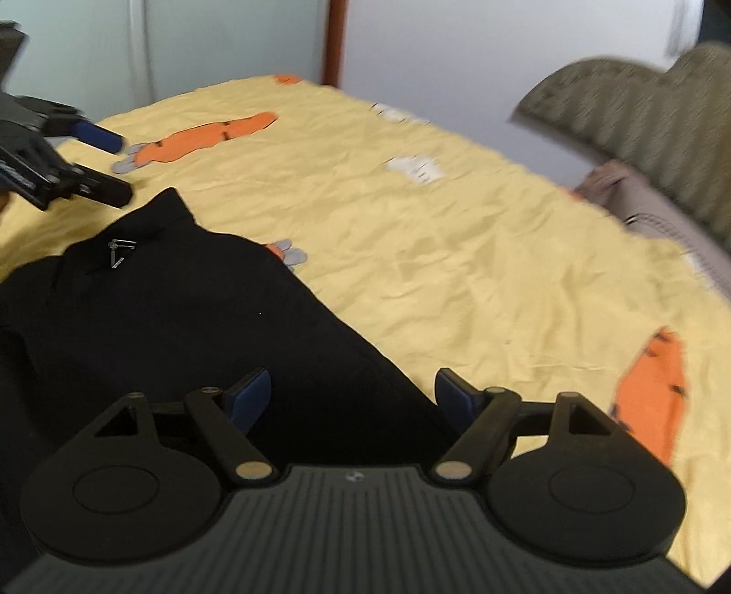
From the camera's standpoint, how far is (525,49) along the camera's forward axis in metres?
0.672

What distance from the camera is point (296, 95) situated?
0.394 m

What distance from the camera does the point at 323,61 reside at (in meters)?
1.067

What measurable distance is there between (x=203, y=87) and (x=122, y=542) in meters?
1.075

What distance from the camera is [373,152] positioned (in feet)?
0.946

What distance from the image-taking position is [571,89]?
0.641 meters

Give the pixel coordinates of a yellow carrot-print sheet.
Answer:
[434, 238]

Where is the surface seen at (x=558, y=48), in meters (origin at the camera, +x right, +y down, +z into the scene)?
(0.527, -0.677, 0.611)

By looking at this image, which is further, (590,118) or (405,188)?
(590,118)

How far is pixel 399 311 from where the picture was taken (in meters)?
0.187

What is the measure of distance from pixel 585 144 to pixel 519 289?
85.6 centimetres

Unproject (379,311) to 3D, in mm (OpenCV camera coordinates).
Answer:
(9, 6, 186)

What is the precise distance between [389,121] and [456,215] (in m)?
0.173

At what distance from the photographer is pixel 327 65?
1068 mm

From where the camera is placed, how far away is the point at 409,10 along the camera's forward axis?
77.7 cm

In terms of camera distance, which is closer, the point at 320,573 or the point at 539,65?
the point at 320,573

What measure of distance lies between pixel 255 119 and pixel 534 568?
0.403 m
